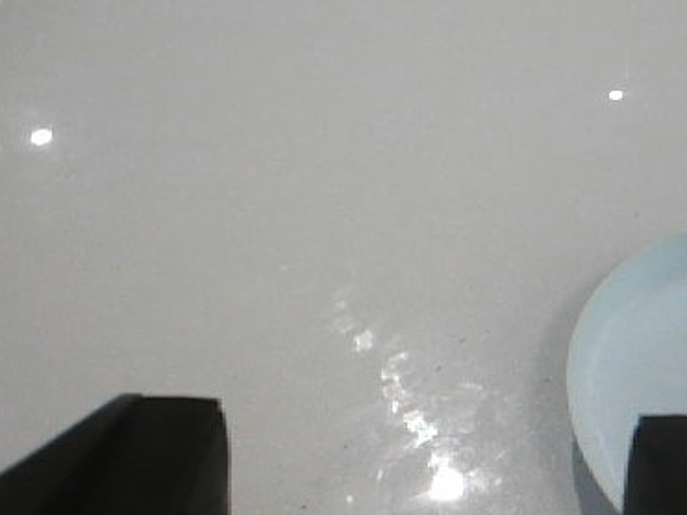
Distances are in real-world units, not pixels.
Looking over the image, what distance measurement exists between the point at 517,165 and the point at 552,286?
87 millimetres

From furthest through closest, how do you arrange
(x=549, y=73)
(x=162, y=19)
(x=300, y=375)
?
(x=162, y=19) → (x=549, y=73) → (x=300, y=375)

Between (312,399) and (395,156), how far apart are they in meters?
0.160

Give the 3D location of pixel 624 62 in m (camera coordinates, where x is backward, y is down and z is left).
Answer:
(-0.524, -0.115, -0.166)

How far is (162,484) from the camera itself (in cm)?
9.7

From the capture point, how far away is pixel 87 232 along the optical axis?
488 millimetres

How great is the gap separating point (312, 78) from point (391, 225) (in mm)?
140

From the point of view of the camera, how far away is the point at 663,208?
43.8 cm

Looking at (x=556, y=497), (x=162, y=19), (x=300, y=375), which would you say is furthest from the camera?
(x=162, y=19)

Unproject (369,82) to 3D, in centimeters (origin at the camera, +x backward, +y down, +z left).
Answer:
(-54.6, -10.5, -1.6)

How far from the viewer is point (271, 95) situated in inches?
21.63

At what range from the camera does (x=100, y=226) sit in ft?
1.607

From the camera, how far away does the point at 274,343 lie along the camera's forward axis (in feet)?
1.366

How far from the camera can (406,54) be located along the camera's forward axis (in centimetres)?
56.0

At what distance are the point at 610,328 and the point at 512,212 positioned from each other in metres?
0.087

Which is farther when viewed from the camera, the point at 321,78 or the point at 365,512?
the point at 321,78

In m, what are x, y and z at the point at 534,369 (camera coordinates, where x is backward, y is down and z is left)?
(-0.384, 0.048, -0.082)

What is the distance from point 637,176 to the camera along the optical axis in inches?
17.97

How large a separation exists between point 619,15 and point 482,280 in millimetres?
236

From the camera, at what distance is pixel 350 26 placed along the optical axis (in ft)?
1.936

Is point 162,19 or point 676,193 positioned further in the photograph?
point 162,19

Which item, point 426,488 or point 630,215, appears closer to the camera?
point 426,488

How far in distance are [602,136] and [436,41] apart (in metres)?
0.136
